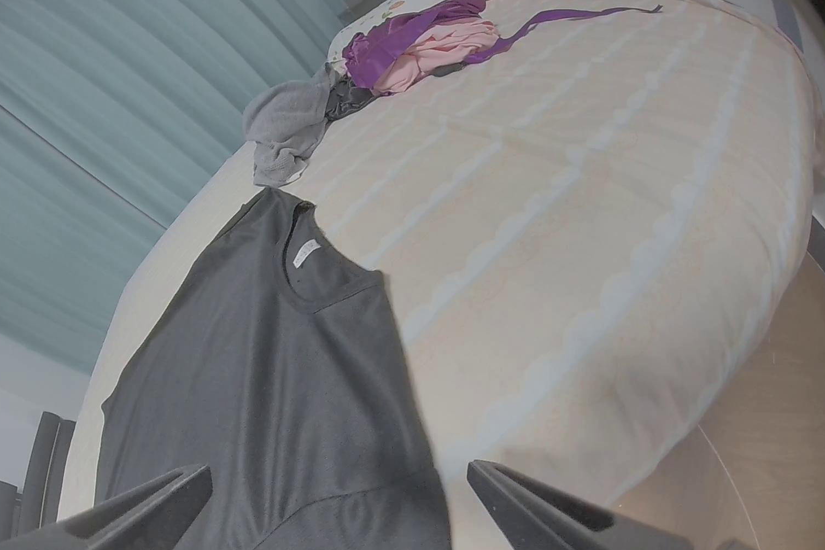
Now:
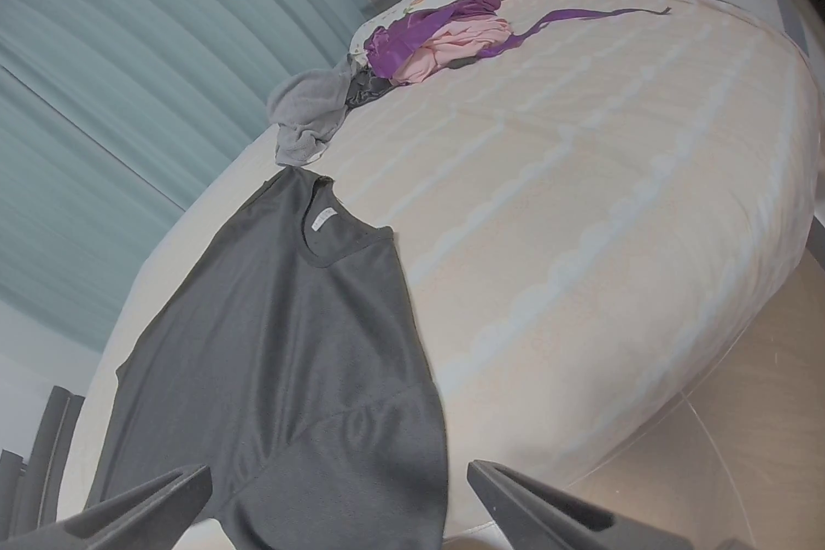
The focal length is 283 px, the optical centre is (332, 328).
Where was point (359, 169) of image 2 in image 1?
[342, 194]
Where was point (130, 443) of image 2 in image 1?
[121, 489]
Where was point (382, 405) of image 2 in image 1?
[381, 491]
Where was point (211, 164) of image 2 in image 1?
[191, 179]
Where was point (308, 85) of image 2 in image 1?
[284, 98]
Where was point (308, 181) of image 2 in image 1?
[287, 206]
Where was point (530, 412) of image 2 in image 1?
hidden
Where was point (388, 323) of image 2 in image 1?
[383, 393]
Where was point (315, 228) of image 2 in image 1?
[297, 264]
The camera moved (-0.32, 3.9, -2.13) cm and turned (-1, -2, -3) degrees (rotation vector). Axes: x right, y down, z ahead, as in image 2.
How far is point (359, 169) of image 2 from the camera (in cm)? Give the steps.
Same point in image 1: (342, 194)
Lens distortion: too large to triangulate
Depth ≈ 32.3 cm
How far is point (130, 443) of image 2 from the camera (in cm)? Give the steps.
Same point in image 1: (121, 489)
Lens distortion: too large to triangulate
Depth ≈ 35.6 cm
